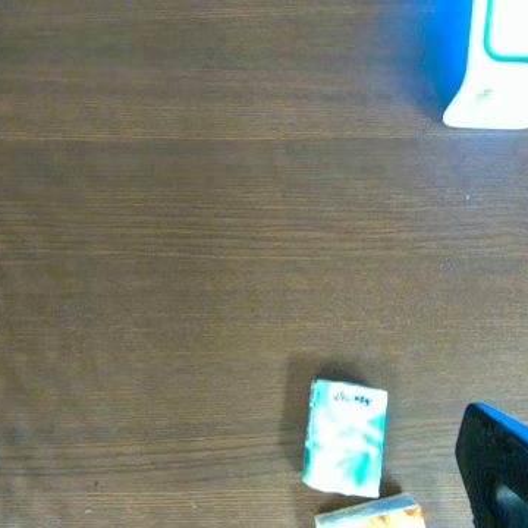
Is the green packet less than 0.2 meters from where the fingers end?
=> no
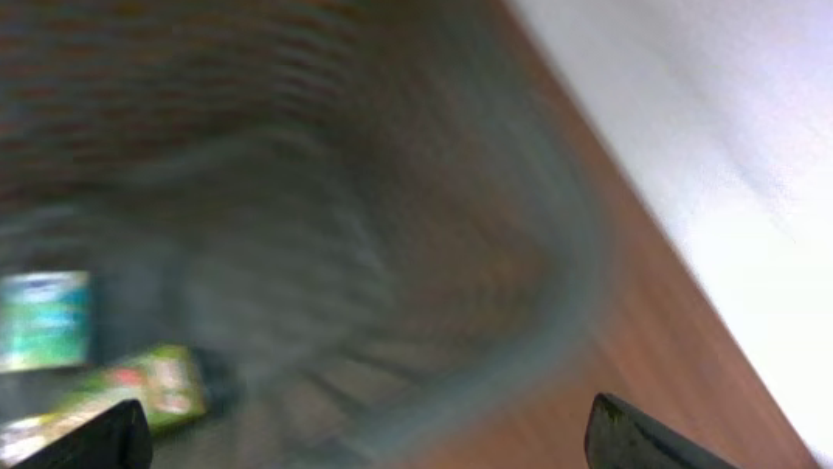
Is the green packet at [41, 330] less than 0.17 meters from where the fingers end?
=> no
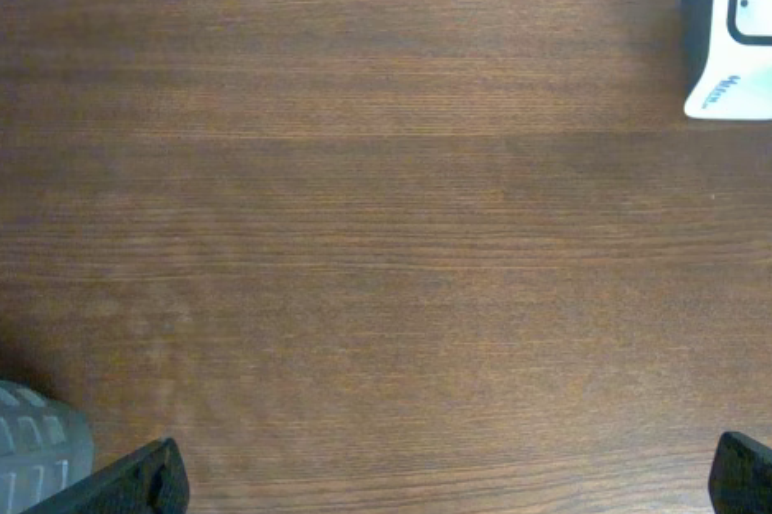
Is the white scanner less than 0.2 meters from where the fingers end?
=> no
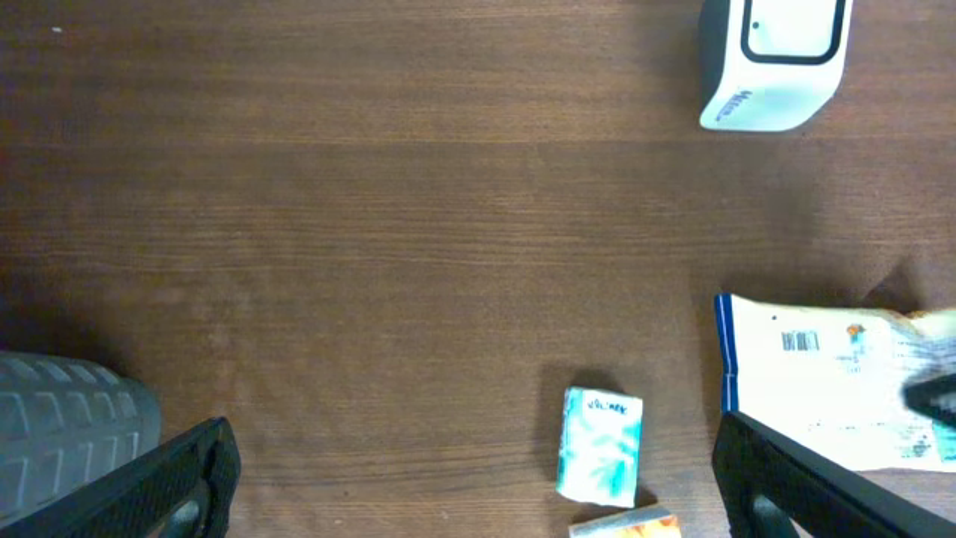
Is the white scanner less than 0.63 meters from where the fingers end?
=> yes
